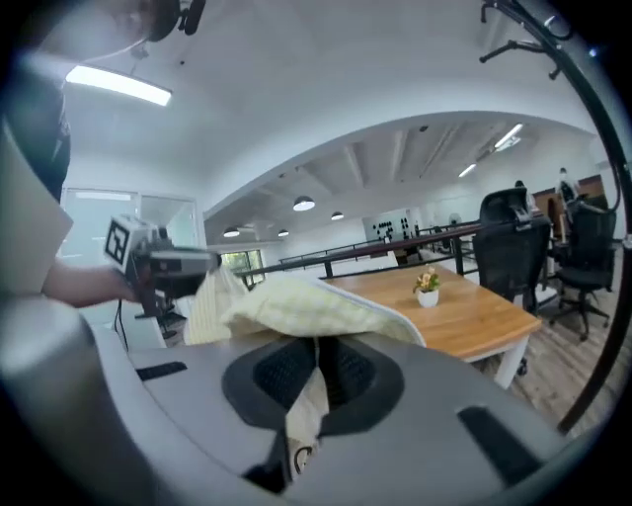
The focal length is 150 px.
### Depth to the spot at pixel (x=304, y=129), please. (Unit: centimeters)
Roughly 142.2 cm

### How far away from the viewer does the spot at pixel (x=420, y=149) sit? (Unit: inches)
Roughly 136.8 in

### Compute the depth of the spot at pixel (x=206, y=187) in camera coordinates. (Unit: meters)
Roughly 2.205 m

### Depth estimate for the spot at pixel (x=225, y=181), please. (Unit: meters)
Roughly 1.983 m

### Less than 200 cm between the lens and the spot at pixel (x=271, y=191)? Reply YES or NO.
NO

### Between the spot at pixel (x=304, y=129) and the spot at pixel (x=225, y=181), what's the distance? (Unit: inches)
Roughly 56.4 in

